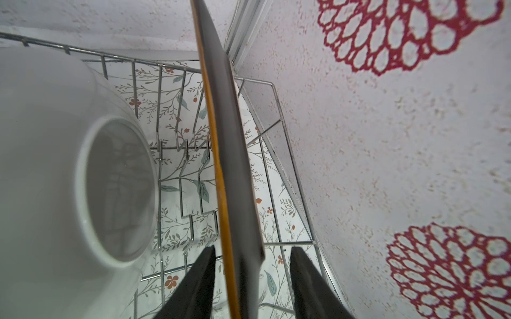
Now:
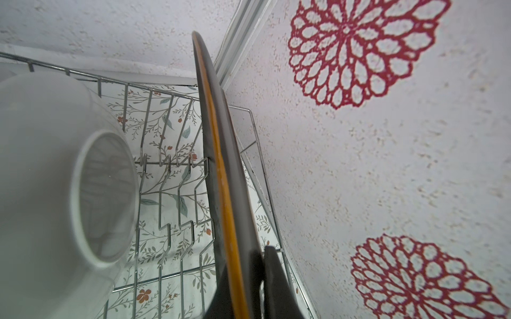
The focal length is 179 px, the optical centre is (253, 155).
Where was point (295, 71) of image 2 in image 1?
[326, 31]
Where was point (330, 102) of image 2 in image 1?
[371, 67]
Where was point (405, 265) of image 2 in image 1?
[458, 259]
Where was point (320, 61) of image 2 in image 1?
[360, 14]
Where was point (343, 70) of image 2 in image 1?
[392, 22]
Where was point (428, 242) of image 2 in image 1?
[495, 236]
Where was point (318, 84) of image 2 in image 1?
[356, 45]
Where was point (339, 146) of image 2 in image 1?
[381, 121]
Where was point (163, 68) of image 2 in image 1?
[173, 42]
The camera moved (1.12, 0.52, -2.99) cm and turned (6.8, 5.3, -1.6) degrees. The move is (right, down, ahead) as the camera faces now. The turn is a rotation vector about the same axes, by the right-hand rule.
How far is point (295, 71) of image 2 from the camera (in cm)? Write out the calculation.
In image 1: (326, 31)
Lens distortion: small, but non-square pixels can throw off triangulation
Depth by eye ≈ 33.5 cm
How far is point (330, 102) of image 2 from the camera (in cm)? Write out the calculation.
In image 1: (371, 67)
Lens distortion: small, but non-square pixels can throw off triangulation
Depth by eye ≈ 29.9 cm
